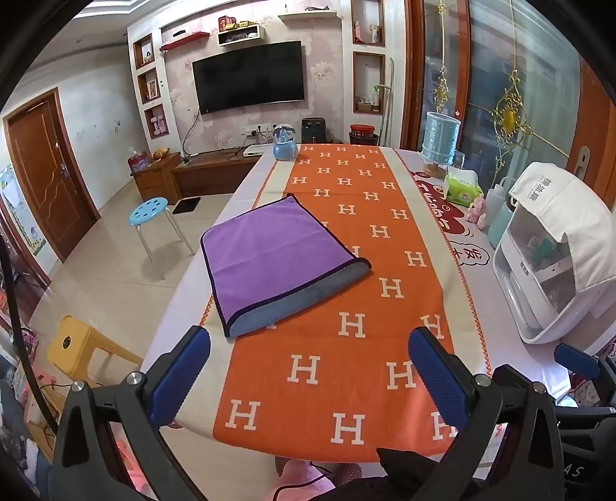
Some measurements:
**30cm: is the point at (473, 284) farther than that from the camera? (yes/no)**
yes

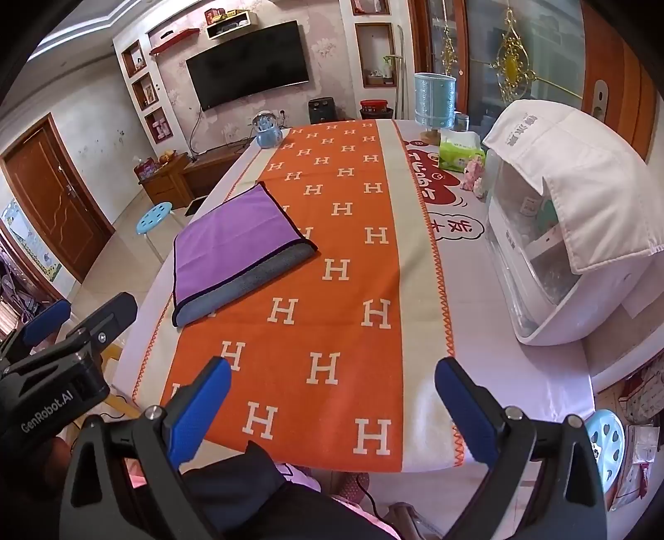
**20cm: is the point at (521, 329) farther than that from the camera? (yes/no)**
yes

